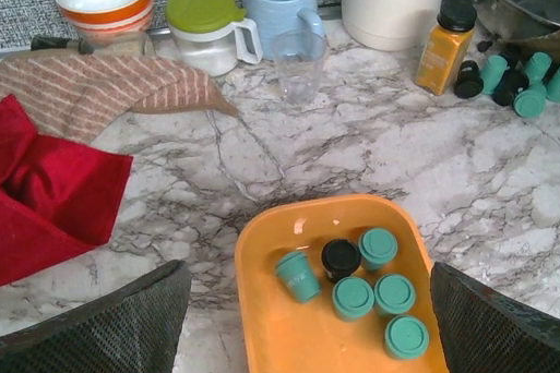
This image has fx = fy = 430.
**Question:** Please say if the brown cloth @ <71, 96> is on the left or right of the tool.
**Answer:** Left.

**Question:** What forward advance puts the fingertips level with the brown cloth @ <71, 96>?
**Answer:** 0.329 m.

